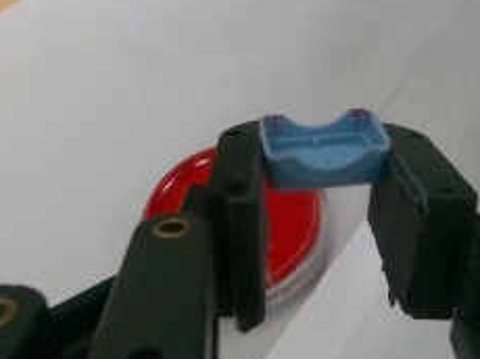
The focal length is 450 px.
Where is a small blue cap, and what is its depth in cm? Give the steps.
Pixel: (320, 151)
Edges: (263, 154), (390, 144)
Apparent size = sqrt((390 - 263)^2 + (154 - 144)^2) = 127 px
True size: about 2.3 cm
Distance = focal length * true size / apparent size = 450 * 2.3 / 127 = 8.1 cm
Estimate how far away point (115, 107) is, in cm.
26.1
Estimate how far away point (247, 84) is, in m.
0.258
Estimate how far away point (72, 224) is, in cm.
21.6
